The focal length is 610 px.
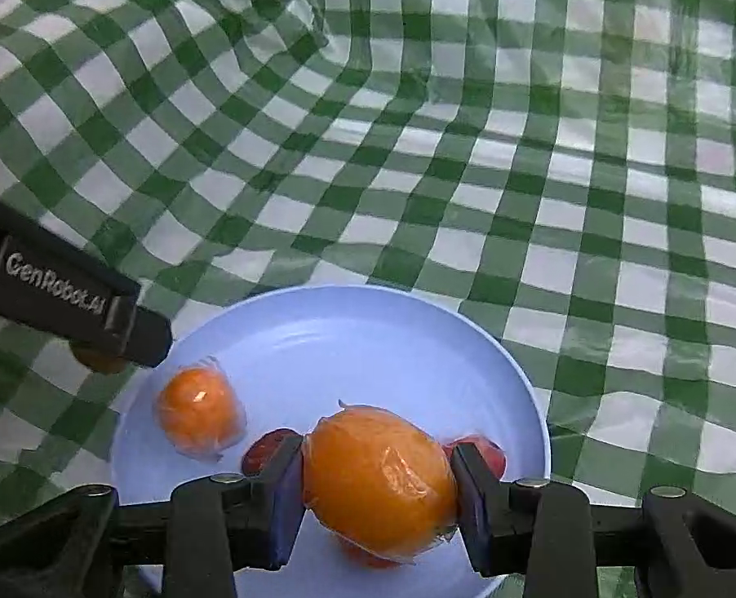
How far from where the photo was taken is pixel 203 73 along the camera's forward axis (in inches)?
18.14

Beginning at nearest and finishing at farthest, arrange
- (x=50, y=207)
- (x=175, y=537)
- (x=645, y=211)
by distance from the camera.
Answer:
(x=175, y=537) → (x=50, y=207) → (x=645, y=211)

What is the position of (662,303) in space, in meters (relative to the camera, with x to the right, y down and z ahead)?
(0.179, 0.002, 0.341)

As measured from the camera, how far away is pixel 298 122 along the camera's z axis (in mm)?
496

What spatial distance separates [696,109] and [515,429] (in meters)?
0.35

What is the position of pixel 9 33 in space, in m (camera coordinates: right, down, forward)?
(-0.250, -0.185, 0.342)

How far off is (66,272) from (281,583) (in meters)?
0.17

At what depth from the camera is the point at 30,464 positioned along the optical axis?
0.26 meters

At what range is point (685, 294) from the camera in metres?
0.34

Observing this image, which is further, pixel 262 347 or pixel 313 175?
pixel 313 175

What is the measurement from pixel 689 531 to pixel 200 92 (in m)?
0.47

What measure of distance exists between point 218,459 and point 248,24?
381mm

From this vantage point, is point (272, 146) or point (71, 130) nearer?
point (71, 130)

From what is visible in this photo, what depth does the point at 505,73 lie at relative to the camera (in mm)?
497

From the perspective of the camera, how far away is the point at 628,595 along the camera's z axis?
0.710ft

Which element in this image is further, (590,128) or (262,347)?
(590,128)

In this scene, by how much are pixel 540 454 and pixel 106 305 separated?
0.633 feet

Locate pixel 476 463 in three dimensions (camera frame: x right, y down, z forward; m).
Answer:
(0.022, 0.033, 0.118)

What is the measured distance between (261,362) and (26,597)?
25.9cm

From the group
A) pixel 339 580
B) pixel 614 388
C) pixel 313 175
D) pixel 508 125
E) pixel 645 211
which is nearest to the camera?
pixel 339 580

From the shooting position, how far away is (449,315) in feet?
1.03

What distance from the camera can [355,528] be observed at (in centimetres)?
11.8

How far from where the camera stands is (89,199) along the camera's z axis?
14.15 inches
